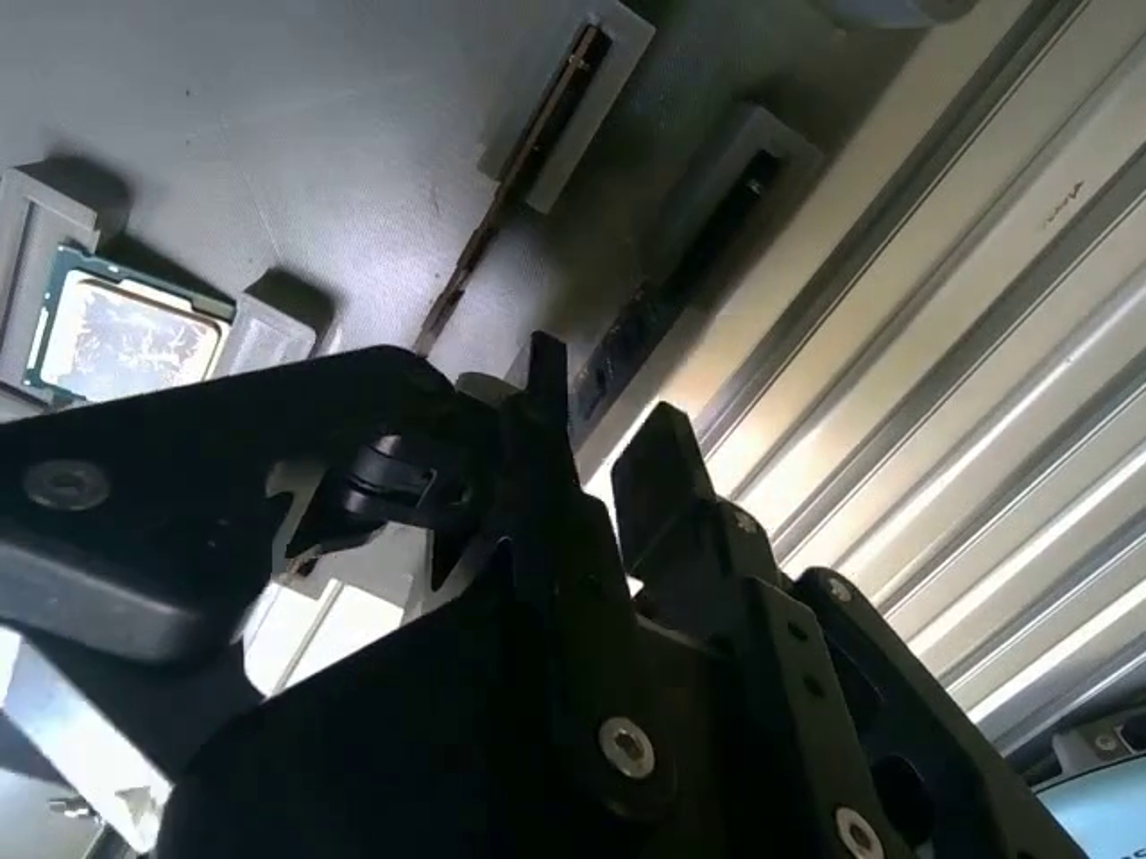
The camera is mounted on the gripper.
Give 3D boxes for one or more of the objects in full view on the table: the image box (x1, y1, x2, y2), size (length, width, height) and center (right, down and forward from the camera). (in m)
gray plastic holder: [643, 104, 822, 283], [0.036, 0.017, 0.023], [0.028, -0.043, 0.137] m

